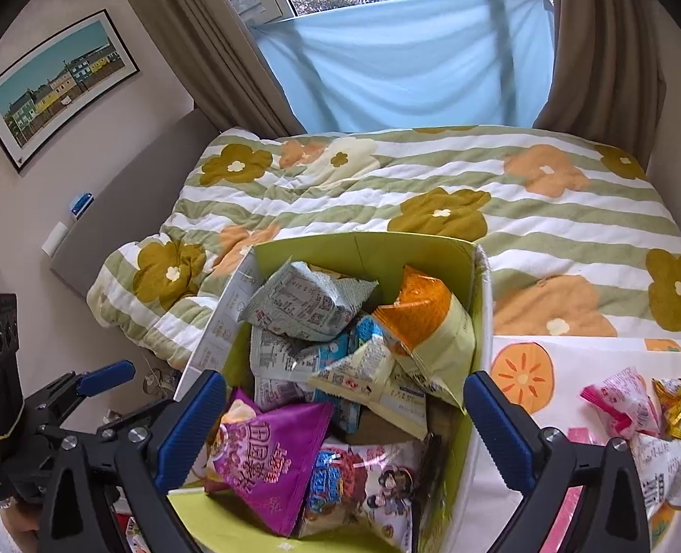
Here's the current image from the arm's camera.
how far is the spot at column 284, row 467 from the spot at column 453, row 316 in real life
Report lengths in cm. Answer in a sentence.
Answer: The 3D distance between the spot at column 453, row 316 and the spot at column 284, row 467 comes to 19.7 centimeters.
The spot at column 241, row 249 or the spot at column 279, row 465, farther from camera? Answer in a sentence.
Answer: Ranking the spot at column 241, row 249 and the spot at column 279, row 465 by depth, the farther comes out as the spot at column 241, row 249.
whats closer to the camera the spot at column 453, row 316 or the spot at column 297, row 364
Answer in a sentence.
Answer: Comparing the spot at column 453, row 316 with the spot at column 297, row 364, the nearer to the camera is the spot at column 453, row 316.
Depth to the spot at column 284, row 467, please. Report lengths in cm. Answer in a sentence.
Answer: The range from the camera to the spot at column 284, row 467 is 21.1 centimeters.
